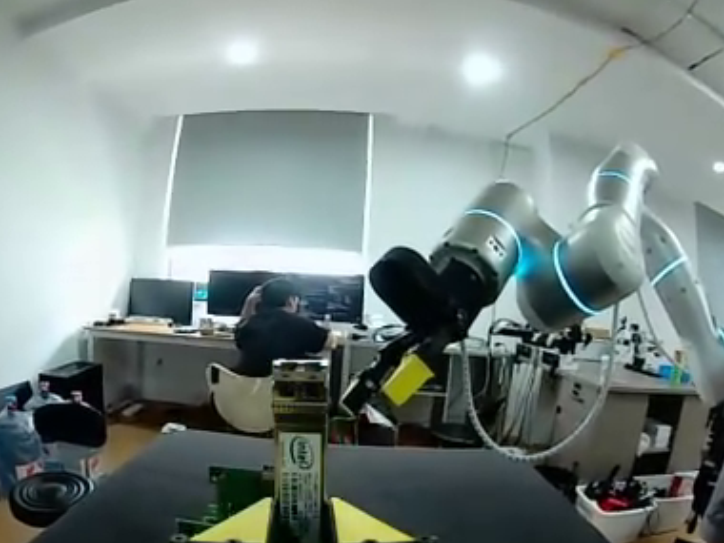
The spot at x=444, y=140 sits 10.5 feet from the camera.
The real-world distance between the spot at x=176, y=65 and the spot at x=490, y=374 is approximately 10.0 feet.
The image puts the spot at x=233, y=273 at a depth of 9.4 feet.
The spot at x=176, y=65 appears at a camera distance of 7.8 feet.
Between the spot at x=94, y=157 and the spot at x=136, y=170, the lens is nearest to the spot at x=94, y=157.
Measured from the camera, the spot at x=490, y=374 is 8.4 feet away.
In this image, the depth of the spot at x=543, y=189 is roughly 10.2 feet.
